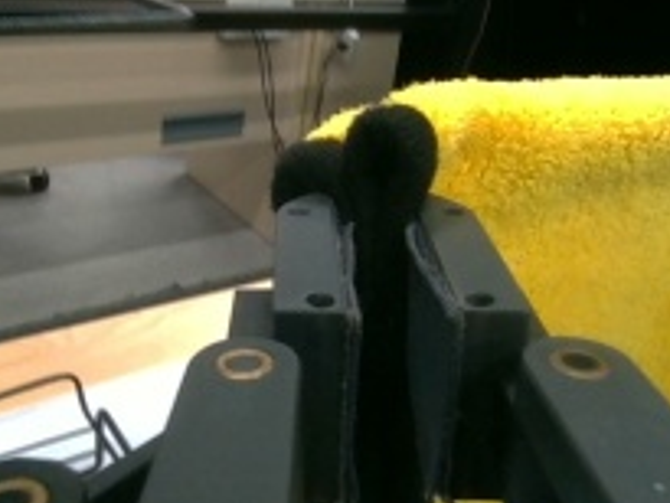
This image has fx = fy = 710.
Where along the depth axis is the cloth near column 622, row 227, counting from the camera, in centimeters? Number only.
15.9

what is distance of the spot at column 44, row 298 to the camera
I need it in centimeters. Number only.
158.4

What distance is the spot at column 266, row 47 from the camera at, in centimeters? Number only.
162.1

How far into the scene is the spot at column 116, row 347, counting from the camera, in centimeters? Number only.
51.3

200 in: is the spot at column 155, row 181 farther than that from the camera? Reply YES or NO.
NO

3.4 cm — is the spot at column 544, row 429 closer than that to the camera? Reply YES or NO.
NO

